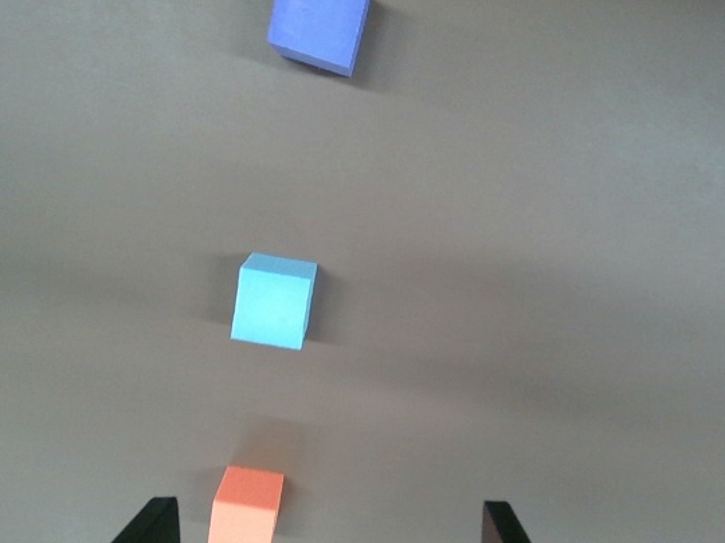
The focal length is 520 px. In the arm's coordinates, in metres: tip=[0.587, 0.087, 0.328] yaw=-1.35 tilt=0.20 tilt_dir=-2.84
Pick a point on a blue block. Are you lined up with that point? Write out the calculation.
Blue block: at (275, 284)
Spot straight below the gripper: (347, 275)
Gap right in the picture ≈ -0.057 m
Gap up in the picture ≈ 0.008 m
Picture right, in the arm's axes = (cos(yaw), sin(yaw)) = (cos(-1.35), sin(-1.35)) = (0.219, -0.976)
Picture up, in the arm's axes = (-sin(yaw), cos(yaw)) = (0.976, 0.219)
Move = gap right · picture right + gap up · picture up = -0.057 · (0.219, -0.976) + 0.008 · (0.976, 0.219) = (-0.005, 0.057) m
Goal = tip + move = (0.587, 0.087) + (-0.005, 0.057) = (0.582, 0.144) m
Distance to move = √((-0.005)² + 0.057²) = 0.057 m
Lined up (within 0.02 m)? 0.057 ≥ 0.02, so no
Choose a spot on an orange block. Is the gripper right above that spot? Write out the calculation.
Orange block: at (246, 508)
Spot straight below the gripper: (347, 275)
Gap right in the picture ≈ -0.103 m
Gap up in the picture ≈ -0.215 m
Picture right, in the arm's axes = (cos(yaw), sin(yaw)) = (cos(-1.35), sin(-1.35)) = (0.219, -0.976)
Picture up, in the arm's axes = (-sin(yaw), cos(yaw)) = (0.976, 0.219)
Move = gap right · picture right + gap up · picture up = -0.103 · (0.219, -0.976) + (-0.215) · (0.976, 0.219) = (-0.232, 0.053) m
Goal = tip + move = (0.587, 0.087) + (-0.232, 0.053) = (0.355, 0.140) m
Distance to move = √((-0.232)² + 0.053²) = 0.238 m
Lined up (within 0.02 m)? 0.238 ≥ 0.02, so no
